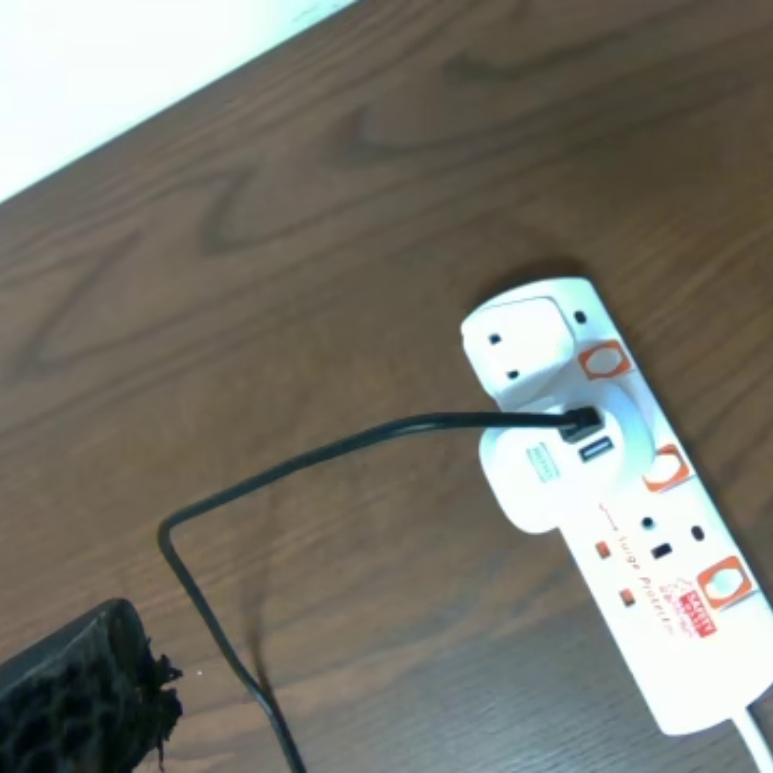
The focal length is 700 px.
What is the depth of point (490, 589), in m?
0.337
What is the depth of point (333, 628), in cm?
34.7
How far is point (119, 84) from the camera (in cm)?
39.1
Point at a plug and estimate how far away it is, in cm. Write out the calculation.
Location: (557, 471)
Edges: (494, 492), (642, 418)
Size in the image = sqrt((642 - 494)^2 + (492 - 418)^2) = 165 px
Real size: about 6.8 cm
Depth = focal length * real size / size in the image = 700 * 6.8 / 165 = 28.8 cm
